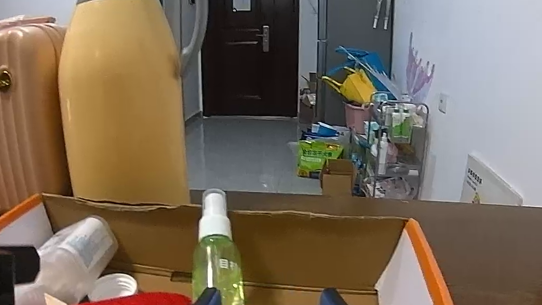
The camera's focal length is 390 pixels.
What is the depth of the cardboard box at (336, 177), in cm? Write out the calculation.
True size ≈ 18.8 cm
Endpoints: (320, 177), (355, 177)
Size in pixels = 355 − 320 = 35 px
Distance = focal length × true size / size in pixels = 390 × 18.8 / 35 = 209.5 cm
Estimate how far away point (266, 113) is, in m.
4.565
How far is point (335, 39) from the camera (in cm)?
263.5
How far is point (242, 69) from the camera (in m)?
4.379
